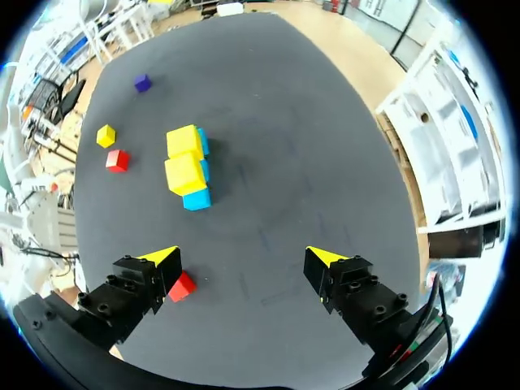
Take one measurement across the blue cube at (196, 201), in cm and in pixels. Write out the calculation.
Physical size ≈ 3.4 cm
Edges: (184, 205), (210, 197)
Apparent size = √((210 − 184)² + (205 − 197)²) = 27 px
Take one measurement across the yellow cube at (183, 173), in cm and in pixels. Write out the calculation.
Physical size ≈ 3.8 cm
Edges: (178, 155), (189, 193)
Apparent size = √((189 − 178)² + (193 − 155)²) = 40 px
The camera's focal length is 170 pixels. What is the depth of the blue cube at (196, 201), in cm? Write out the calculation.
Depth = focal length × physical size / apparent size = 170 × 3.4 / 27 = 21.4 cm
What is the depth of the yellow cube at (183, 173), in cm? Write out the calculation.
Depth = focal length × physical size / apparent size = 170 × 3.8 / 40 = 16.1 cm
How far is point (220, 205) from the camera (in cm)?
23.3
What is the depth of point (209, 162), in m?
0.247
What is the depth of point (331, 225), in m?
0.223
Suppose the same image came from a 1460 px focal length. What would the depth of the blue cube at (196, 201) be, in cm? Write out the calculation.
Depth = focal length × physical size / apparent size = 1460 × 3.4 / 27 = 183.9 cm
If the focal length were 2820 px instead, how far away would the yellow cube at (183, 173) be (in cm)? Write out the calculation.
Depth = focal length × physical size / apparent size = 2820 × 3.8 / 40 = 267.9 cm
